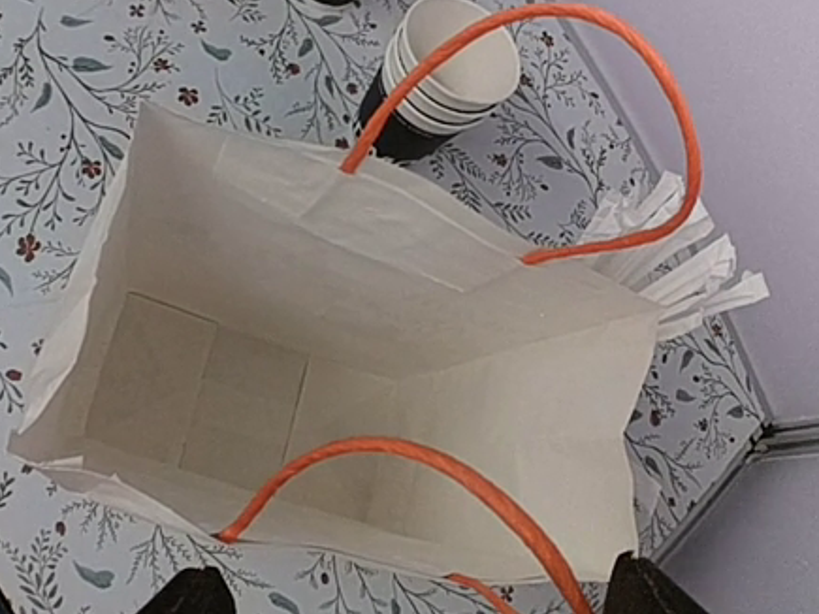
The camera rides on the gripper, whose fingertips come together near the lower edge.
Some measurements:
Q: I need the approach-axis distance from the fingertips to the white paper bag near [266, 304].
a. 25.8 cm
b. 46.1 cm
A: a
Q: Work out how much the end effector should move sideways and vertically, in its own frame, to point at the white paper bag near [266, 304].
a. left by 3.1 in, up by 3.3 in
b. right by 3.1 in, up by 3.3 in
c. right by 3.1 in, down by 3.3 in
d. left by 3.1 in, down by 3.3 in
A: d
